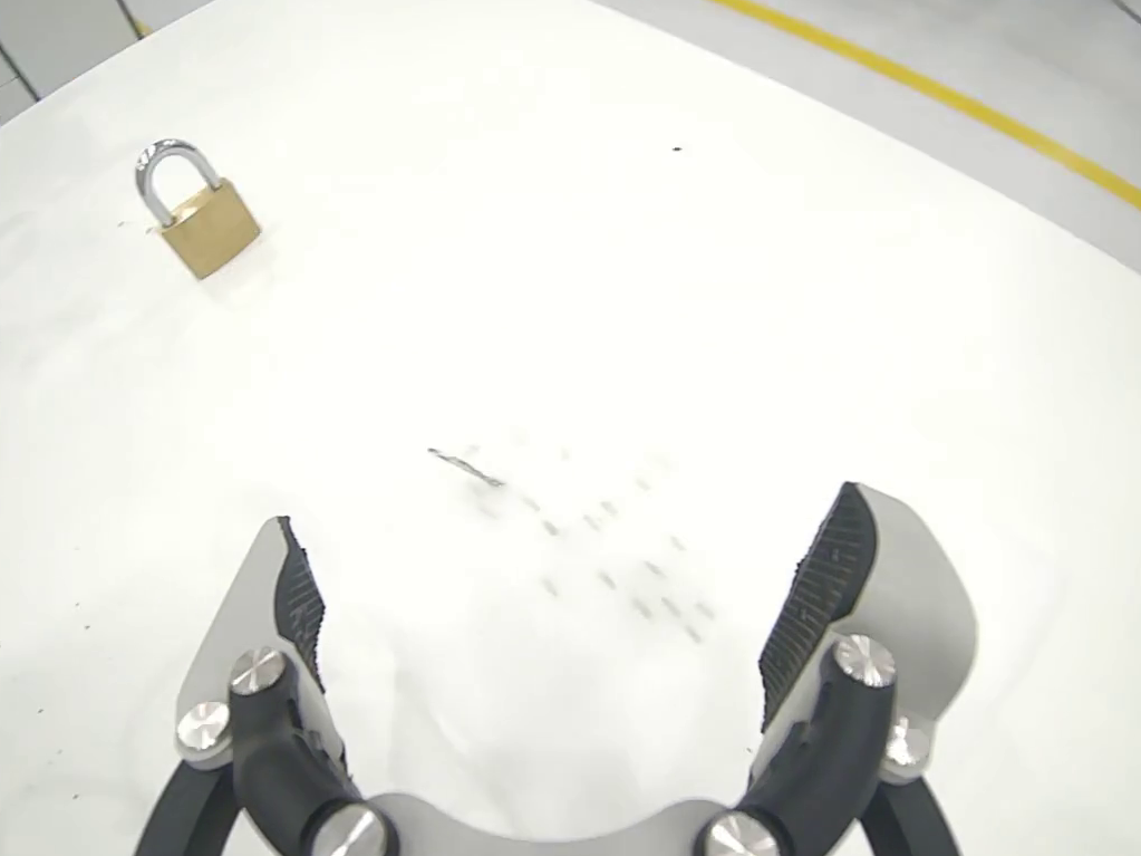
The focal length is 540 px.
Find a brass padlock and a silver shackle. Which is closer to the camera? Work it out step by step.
Brass padlock: pixel (213, 225), depth ≈ 26.9 cm
Silver shackle: pixel (148, 160), depth ≈ 23.4 cm
Compare the depths: 23.4 < 26.9
Closer to the camera: silver shackle
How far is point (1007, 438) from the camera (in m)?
0.206
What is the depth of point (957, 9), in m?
1.633
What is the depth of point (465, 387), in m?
0.234
